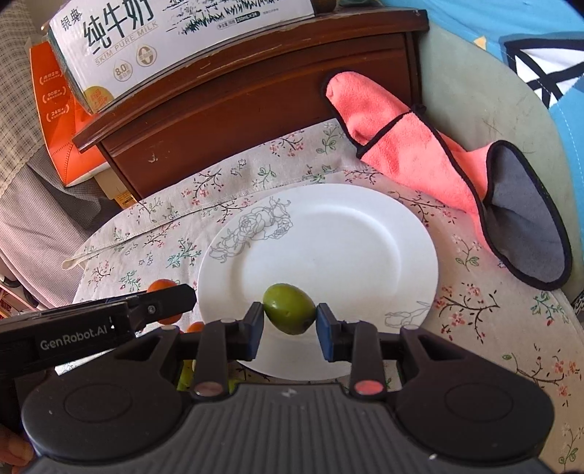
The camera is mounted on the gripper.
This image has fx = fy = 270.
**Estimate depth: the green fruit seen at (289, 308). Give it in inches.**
roughly 5.4 inches

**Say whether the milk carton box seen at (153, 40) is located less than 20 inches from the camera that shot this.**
yes

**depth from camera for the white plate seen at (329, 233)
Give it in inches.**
roughly 9.9 inches

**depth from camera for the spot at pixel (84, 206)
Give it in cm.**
roughly 47.1 centimetres

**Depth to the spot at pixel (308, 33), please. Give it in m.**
roughly 0.228 metres

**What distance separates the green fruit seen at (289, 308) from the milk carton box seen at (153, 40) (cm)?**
roughly 36.5 centimetres

